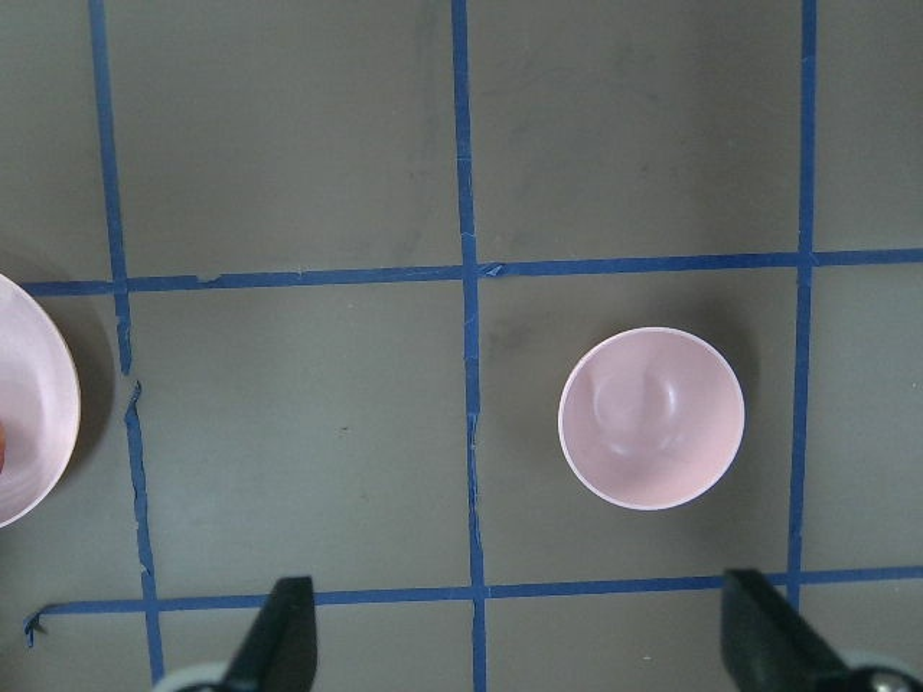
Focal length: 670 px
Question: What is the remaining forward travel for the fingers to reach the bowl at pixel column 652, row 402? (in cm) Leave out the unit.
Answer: 31.3

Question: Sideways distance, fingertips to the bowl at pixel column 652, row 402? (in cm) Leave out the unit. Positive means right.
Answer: 11.8

